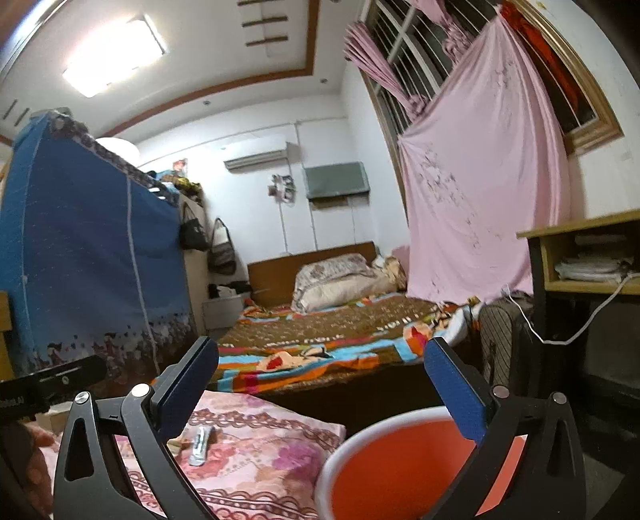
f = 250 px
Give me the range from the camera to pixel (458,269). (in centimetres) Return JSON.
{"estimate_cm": 126}

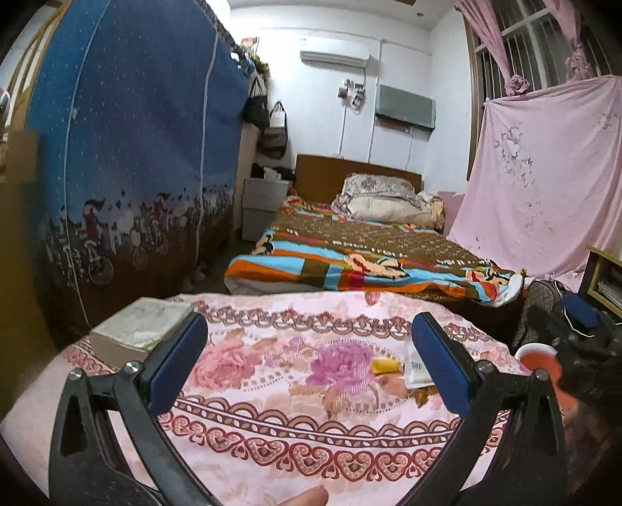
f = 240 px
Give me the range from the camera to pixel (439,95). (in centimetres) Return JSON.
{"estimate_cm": 202}

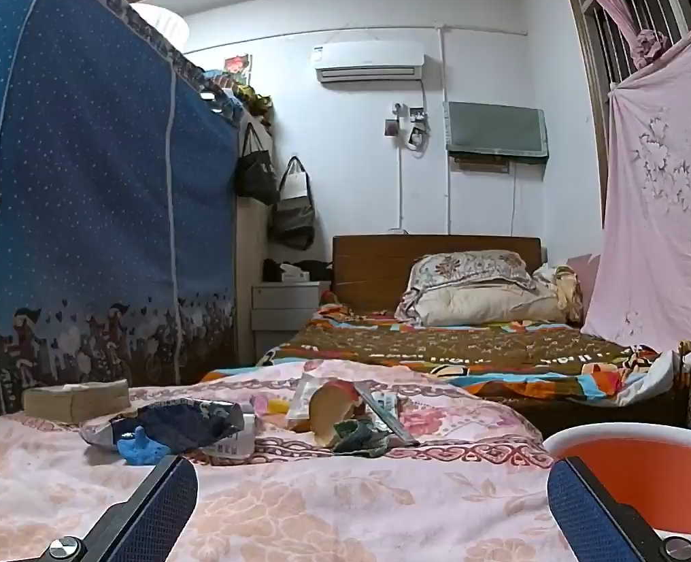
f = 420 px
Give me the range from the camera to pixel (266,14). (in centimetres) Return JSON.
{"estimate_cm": 301}

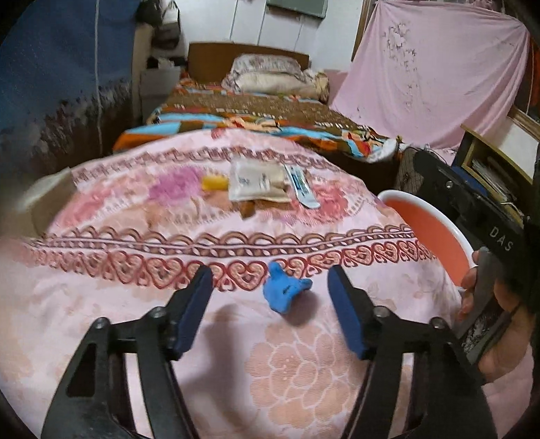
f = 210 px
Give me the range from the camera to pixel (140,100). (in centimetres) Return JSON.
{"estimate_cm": 157}

